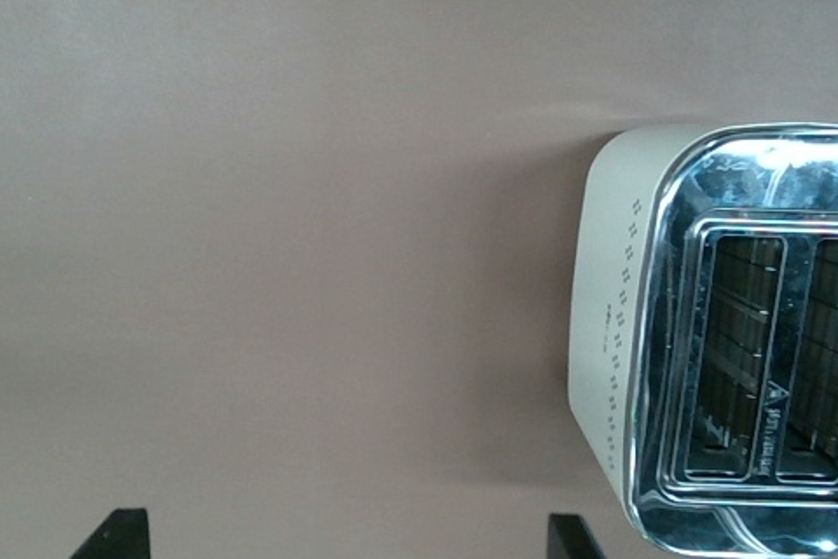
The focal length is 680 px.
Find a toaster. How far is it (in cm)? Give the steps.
Position in the image: (756, 271)
Endpoints: (724, 556), (772, 124)
Span in pixels = √((772 - 724)² + (556 - 124)²) = 435 px
Real span ≈ 24.3 cm
Distance from the camera = focal length · real span / span in pixels = 680 · 24.3 / 435 = 38.0 cm
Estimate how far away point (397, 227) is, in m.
0.531
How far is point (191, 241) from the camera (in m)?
0.538
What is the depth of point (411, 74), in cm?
50.6
